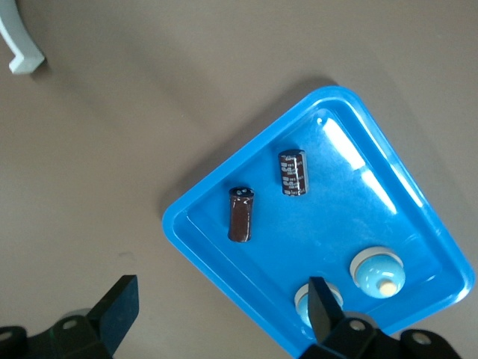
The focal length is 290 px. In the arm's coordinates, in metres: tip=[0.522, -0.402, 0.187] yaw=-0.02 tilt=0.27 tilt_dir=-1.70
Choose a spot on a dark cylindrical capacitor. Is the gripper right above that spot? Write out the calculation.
Dark cylindrical capacitor: at (241, 196)
Where the gripper would land: (236, 178)
Gap right in the image ≈ 0.005 m
Gap up in the image ≈ -0.011 m
Image right, in the arm's axes = (cos(yaw), sin(yaw)) = (cos(-0.02), sin(-0.02)) = (1.000, -0.020)
Image up, in the arm's axes = (-sin(yaw), cos(yaw)) = (0.020, 1.000)
Move = gap right · image right + gap up · image up = 0.005 · (1.000, -0.020) + (-0.011) · (0.020, 1.000) = (0.005, -0.011) m
Target = tip + move = (0.522, -0.402) + (0.005, -0.011) = (0.527, -0.413) m
Distance to move = √(0.005² + (-0.011)²) = 0.012 m
Lined up (within 0.02 m)? 0.012 < 0.02, so yes
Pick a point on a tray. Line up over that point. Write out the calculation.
Tray: at (362, 202)
Where the gripper would land: (236, 178)
Gap right in the image ≈ 0.150 m
Gap up in the image ≈ -0.031 m
Image right, in the arm's axes = (cos(yaw), sin(yaw)) = (cos(-0.02), sin(-0.02)) = (1.000, -0.020)
Image up, in the arm's axes = (-sin(yaw), cos(yaw)) = (0.020, 1.000)
Move = gap right · image right + gap up · image up = 0.150 · (1.000, -0.020) + (-0.031) · (0.020, 1.000) = (0.149, -0.034) m
Target = tip + move = (0.522, -0.402) + (0.149, -0.034) = (0.671, -0.436) m
Distance to move = √(0.149² + (-0.034)²) = 0.153 m
Lined up already (within 0.02 m)? 0.153 ≥ 0.02, so no
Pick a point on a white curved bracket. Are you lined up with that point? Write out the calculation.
White curved bracket: at (28, 57)
Where the gripper would land: (236, 178)
Gap right in the image ≈ -0.200 m
Gap up in the image ≈ 0.136 m
Image right, in the arm's axes = (cos(yaw), sin(yaw)) = (cos(-0.02), sin(-0.02)) = (1.000, -0.020)
Image up, in the arm's axes = (-sin(yaw), cos(yaw)) = (0.020, 1.000)
Move = gap right · image right + gap up · image up = -0.200 · (1.000, -0.020) + 0.136 · (0.020, 1.000) = (-0.197, 0.140) m
Target = tip + move = (0.522, -0.402) + (-0.197, 0.140) = (0.325, -0.262) m
Distance to move = √((-0.197)² + 0.140²) = 0.242 m
Lined up (within 0.02 m)? 0.242 ≥ 0.02, so no
